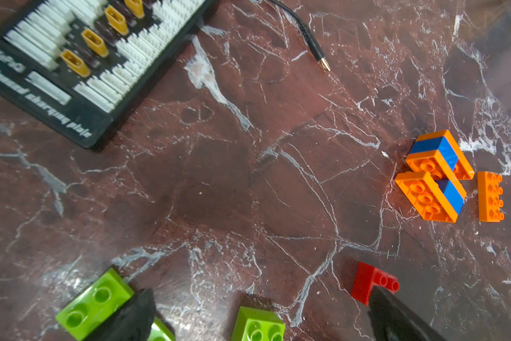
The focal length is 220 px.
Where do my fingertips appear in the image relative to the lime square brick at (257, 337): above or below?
above

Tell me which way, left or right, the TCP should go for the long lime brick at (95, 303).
left

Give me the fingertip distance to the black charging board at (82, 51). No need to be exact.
6 in

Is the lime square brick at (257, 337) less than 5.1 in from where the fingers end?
yes

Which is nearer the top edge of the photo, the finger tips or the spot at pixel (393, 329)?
the finger tips

